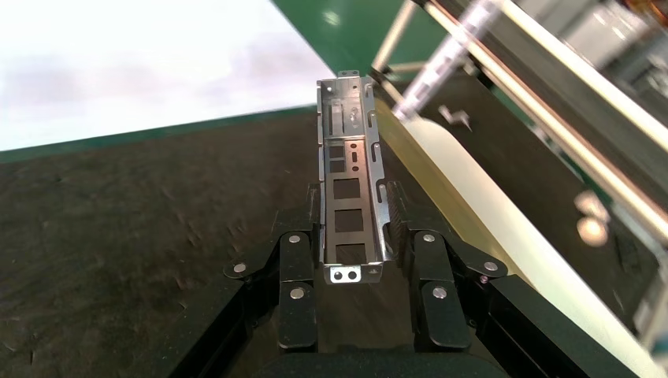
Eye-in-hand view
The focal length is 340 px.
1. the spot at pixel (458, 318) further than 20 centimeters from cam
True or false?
false
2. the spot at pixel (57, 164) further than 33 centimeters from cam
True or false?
false
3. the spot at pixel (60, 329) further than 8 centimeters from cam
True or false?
true
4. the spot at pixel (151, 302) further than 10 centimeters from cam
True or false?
true
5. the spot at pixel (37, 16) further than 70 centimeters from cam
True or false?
false
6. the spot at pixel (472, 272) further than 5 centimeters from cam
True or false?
true
